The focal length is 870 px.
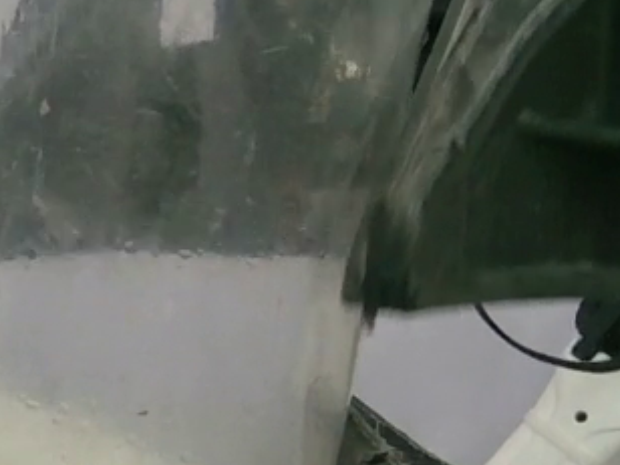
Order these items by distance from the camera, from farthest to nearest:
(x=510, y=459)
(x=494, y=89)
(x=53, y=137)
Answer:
(x=510, y=459) > (x=494, y=89) > (x=53, y=137)

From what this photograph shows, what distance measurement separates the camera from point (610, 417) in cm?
51.7

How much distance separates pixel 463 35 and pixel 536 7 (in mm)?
11

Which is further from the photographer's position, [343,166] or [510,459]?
[510,459]

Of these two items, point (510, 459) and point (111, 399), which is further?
point (510, 459)

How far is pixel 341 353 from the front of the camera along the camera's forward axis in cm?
11.2

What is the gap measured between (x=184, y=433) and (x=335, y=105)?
0.136ft

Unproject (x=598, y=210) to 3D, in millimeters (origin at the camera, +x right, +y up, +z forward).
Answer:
(44, 3, 149)

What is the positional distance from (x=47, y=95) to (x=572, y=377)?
0.484 metres

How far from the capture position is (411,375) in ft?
2.746

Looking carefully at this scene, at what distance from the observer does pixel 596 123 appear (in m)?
0.148

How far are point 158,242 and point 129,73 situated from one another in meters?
0.019

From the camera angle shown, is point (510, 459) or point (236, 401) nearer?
point (236, 401)

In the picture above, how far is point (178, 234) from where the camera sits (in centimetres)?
9.7

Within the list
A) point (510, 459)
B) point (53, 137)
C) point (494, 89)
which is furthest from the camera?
point (510, 459)

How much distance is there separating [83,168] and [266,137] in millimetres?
21

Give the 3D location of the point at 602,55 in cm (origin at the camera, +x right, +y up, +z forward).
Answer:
(4.5, 2.8, 15.3)

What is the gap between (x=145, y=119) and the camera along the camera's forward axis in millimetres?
94

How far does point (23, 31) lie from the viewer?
0.303 feet

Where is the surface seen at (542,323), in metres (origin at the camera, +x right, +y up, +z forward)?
(0.194, -0.080, 0.807)

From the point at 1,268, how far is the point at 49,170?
1.3 cm

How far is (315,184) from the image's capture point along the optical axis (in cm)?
10.3

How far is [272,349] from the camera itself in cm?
10.4
